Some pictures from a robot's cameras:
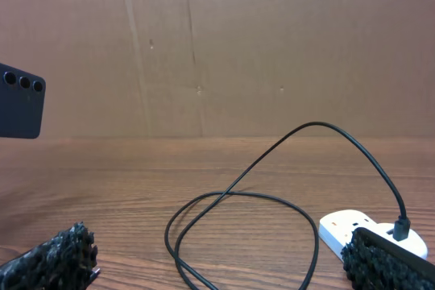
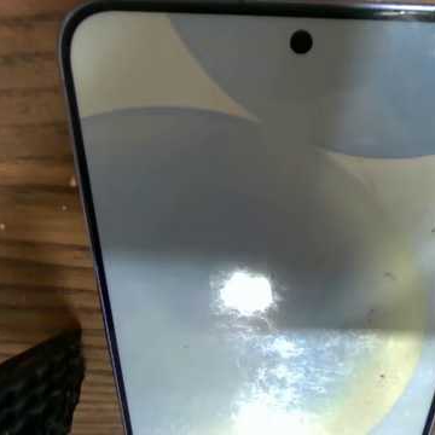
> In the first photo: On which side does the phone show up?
Left
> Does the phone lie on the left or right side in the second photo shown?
Right
